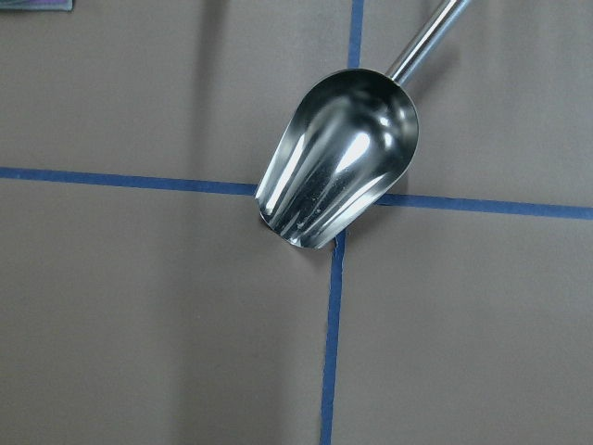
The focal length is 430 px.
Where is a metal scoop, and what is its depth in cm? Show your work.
Location: (346, 146)
Endpoints: (313, 88), (417, 140)
Size in the image = √((417 - 313)² + (140 - 88)²) = 116 px
Actual size ≈ 8.9 cm
Depth = focal length · actual size / size in the image = 430 · 8.9 / 116 = 33.0 cm
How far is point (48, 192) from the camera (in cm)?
37.9
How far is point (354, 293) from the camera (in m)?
0.355
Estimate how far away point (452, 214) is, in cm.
35.5
